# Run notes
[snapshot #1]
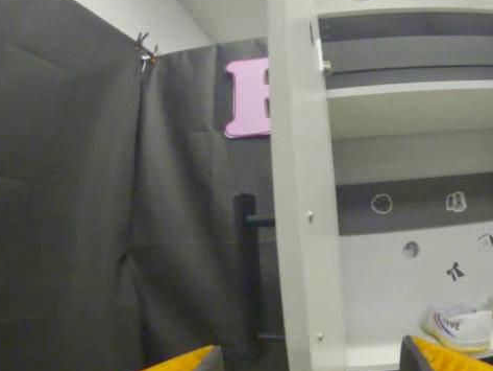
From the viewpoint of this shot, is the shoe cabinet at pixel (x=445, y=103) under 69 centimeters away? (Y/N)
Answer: Y.
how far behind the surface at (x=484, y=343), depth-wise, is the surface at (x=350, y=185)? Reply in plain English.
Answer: 40.4 centimeters, approximately.
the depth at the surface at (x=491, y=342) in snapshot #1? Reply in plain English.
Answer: Roughly 37.8 centimeters from the viewpoint.
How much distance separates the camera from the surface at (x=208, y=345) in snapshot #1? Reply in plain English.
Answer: The depth is 108.5 centimeters.
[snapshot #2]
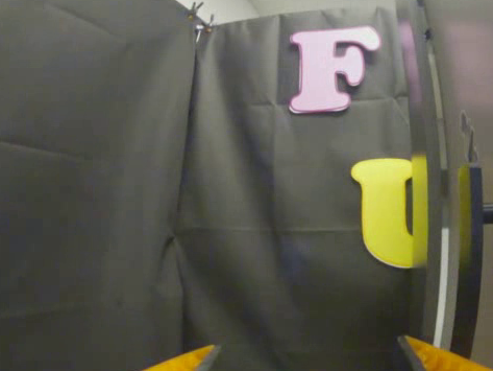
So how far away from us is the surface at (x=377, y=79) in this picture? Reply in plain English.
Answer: Looks like 102.5 centimeters.
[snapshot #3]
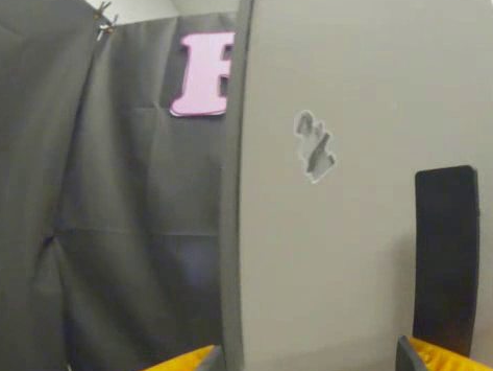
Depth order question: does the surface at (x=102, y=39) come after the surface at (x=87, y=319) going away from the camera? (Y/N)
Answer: Y.
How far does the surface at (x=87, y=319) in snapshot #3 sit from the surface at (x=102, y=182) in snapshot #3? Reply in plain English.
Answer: About 52.8 centimeters.
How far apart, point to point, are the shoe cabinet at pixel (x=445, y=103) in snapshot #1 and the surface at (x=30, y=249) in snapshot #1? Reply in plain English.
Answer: Looks like 112.5 centimeters.
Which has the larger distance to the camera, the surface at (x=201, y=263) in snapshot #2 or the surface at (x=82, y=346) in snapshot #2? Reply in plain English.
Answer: Probably the surface at (x=201, y=263) in snapshot #2.
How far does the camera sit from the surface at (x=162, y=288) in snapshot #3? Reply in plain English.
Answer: Around 99.4 centimeters.
